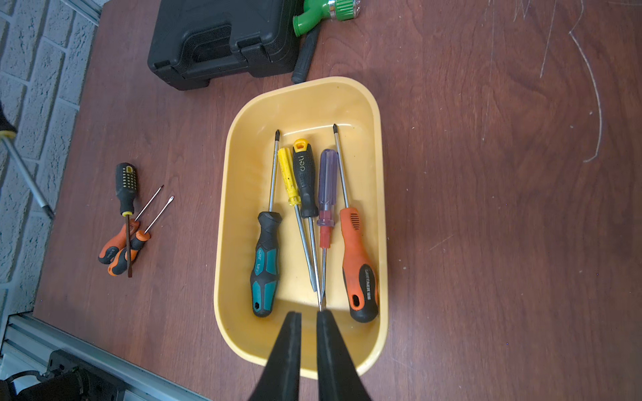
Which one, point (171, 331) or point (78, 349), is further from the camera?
point (78, 349)

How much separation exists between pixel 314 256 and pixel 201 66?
304 mm

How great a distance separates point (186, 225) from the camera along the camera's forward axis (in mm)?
339

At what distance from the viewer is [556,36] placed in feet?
0.708

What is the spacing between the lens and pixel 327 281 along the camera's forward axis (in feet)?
0.805

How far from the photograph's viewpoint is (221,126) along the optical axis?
1.138 ft

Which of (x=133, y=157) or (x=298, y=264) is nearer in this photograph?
(x=298, y=264)

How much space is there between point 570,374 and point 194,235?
0.412m

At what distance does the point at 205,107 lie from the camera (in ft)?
1.203

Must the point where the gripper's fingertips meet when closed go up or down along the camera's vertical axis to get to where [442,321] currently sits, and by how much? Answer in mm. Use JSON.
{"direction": "down", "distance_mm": 56}

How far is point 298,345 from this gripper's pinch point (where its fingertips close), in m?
0.012

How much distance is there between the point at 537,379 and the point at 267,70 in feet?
1.349

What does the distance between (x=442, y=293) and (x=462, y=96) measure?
18.7 cm

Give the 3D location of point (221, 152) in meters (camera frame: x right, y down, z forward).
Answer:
(-0.135, -0.062, 0.338)

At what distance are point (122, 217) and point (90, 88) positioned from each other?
0.353 metres

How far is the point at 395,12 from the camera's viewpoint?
27.8cm

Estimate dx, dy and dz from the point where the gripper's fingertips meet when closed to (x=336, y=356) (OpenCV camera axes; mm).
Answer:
(7, -6, -27)

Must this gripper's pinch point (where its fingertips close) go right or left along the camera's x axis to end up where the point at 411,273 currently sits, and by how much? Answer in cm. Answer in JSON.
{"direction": "right", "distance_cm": 9.8}

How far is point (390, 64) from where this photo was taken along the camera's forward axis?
0.268 meters

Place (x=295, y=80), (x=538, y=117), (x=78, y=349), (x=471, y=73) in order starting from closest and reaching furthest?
(x=538, y=117)
(x=471, y=73)
(x=295, y=80)
(x=78, y=349)

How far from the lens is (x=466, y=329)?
0.659 ft

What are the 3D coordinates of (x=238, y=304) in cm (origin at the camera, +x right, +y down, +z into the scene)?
(-7.7, 10.7, 23.9)

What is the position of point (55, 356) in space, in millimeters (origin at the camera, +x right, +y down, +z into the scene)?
(-446, 260, 391)

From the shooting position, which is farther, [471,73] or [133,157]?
[133,157]

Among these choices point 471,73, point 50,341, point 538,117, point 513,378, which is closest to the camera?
point 513,378

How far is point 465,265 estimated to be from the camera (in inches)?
8.23

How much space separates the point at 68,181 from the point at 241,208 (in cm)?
50.4
